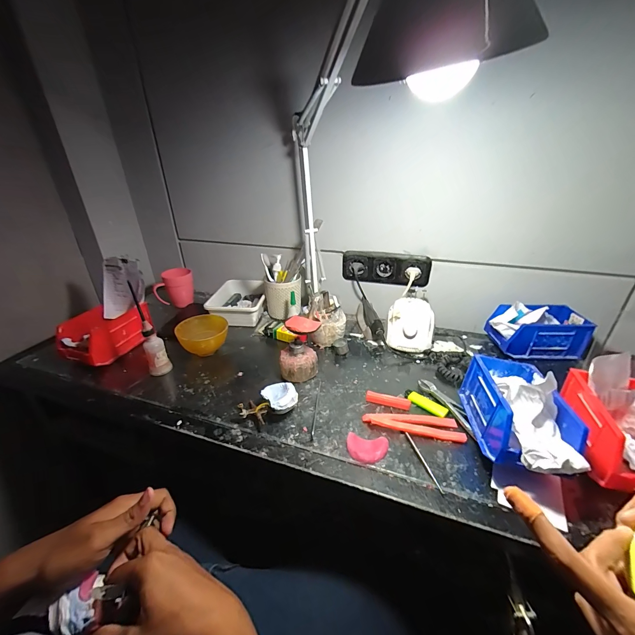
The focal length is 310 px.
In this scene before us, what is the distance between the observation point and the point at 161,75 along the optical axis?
0.64m

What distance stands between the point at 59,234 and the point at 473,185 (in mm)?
1056

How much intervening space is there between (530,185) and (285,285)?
0.58 m

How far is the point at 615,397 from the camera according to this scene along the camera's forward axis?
0.42m

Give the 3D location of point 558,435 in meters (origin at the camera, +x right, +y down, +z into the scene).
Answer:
(0.325, 0.161, 0.414)

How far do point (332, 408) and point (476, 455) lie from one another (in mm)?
233

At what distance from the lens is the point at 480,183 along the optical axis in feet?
2.26

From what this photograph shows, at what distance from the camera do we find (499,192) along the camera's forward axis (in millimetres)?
689

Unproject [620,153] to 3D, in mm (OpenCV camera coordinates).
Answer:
(570, -307, 586)

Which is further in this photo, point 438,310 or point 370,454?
point 438,310

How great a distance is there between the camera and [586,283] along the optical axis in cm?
67.5

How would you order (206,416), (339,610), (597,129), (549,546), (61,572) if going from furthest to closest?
(597,129), (206,416), (339,610), (61,572), (549,546)

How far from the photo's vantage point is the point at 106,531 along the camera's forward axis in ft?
1.04

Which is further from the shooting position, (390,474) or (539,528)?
(390,474)

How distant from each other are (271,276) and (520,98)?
23.85 inches

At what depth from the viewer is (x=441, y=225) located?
764 millimetres

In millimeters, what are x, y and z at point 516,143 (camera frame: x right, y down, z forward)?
(401, -349, 626)

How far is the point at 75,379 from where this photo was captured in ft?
1.99

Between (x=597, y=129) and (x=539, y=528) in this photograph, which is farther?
(x=597, y=129)

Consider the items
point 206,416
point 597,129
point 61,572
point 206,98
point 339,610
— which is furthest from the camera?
point 206,98

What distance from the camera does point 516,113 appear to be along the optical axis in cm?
59.0

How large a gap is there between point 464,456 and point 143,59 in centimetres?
86.2

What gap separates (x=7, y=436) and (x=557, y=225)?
1315 mm
